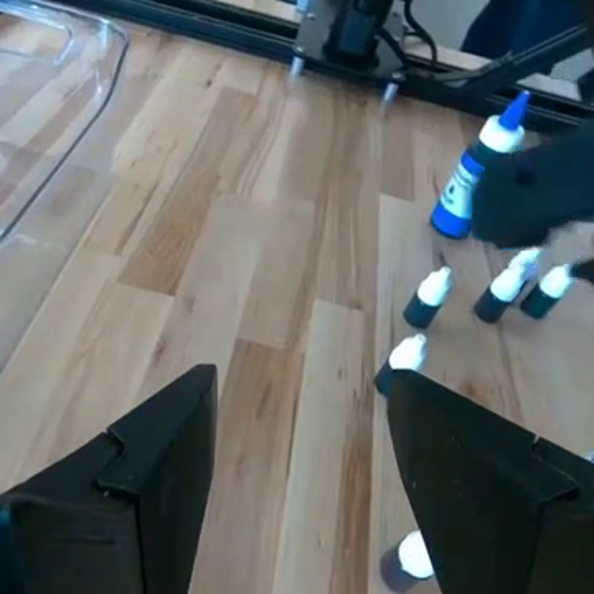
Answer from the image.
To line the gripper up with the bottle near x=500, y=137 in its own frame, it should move 16 cm to the right and 4 cm up.
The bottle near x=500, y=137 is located 34 cm from the end effector's fingertips.
